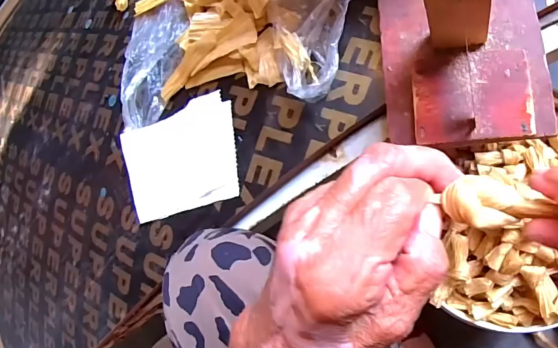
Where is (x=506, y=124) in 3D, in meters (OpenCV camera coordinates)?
(0.145, -0.036, 0.240)

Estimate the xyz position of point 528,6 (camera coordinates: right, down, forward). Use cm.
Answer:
(17.0, -13.4, 25.3)

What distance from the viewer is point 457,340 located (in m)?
0.578

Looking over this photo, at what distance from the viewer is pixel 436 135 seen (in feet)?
0.854

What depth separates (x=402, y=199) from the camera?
0.475ft

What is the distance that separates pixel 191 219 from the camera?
371 mm

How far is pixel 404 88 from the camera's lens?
28.4 centimetres

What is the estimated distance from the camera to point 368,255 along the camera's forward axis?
13.8 cm

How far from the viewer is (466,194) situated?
149mm

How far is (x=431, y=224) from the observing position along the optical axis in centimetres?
15.8

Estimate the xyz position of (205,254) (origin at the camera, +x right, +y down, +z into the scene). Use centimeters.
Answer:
(-5.3, 5.2, 28.2)

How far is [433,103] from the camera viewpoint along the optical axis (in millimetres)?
263
